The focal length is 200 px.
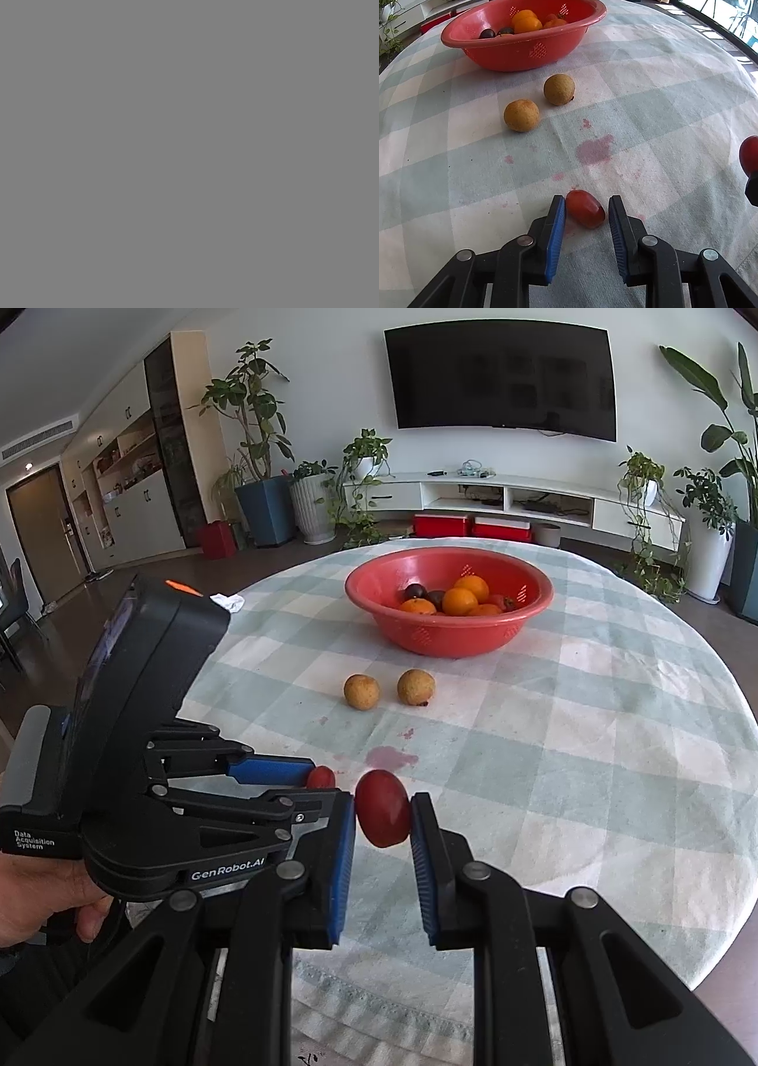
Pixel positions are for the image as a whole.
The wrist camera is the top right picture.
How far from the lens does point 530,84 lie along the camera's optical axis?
0.20 m

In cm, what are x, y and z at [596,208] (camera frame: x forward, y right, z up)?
(11.8, 1.6, -3.3)

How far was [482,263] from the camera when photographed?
0.07 metres

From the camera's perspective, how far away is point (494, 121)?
171 millimetres

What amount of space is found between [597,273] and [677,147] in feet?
0.39

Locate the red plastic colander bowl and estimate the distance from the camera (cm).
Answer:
[527,52], 16.8 cm

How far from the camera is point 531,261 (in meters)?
0.07

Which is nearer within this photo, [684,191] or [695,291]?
[695,291]

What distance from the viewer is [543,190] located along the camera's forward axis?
5.40 inches

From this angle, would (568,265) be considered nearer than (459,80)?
Yes

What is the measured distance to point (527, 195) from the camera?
136mm

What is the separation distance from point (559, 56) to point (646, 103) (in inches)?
4.07

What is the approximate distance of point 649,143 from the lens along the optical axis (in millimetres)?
156

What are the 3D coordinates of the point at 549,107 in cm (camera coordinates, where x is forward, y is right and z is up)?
(17.8, -1.7, 4.1)

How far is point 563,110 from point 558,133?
0.084ft

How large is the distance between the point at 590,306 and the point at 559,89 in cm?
16.0

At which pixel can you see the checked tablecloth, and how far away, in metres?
(658,124), 0.166 metres

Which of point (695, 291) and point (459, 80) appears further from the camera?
point (459, 80)

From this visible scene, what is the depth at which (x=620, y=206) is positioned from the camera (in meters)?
0.11
